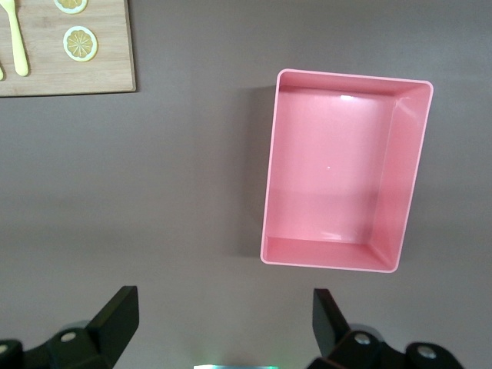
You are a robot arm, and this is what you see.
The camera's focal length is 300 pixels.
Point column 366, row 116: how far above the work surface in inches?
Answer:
Its height is 0.0 inches.
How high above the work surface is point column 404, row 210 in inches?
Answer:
Its height is 3.7 inches.
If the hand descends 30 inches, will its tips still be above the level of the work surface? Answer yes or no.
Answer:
no
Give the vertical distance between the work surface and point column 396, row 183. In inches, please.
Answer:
Its height is 2.2 inches.
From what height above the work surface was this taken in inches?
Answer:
It's 22.7 inches up.
